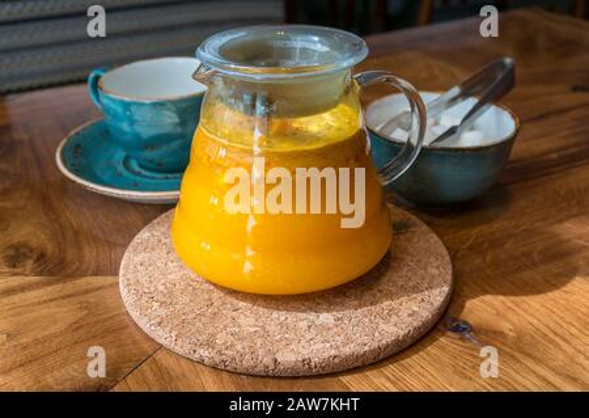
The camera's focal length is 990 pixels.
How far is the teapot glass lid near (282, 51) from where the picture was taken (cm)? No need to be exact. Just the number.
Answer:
55
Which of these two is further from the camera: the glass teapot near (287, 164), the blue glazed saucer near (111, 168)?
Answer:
blue glazed saucer
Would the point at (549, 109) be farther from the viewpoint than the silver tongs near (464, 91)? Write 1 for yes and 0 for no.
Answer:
1
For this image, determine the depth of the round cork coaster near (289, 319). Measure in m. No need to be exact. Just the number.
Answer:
0.52
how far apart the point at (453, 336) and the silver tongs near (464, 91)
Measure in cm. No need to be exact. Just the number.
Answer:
21
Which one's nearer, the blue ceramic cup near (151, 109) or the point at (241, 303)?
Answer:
point at (241, 303)
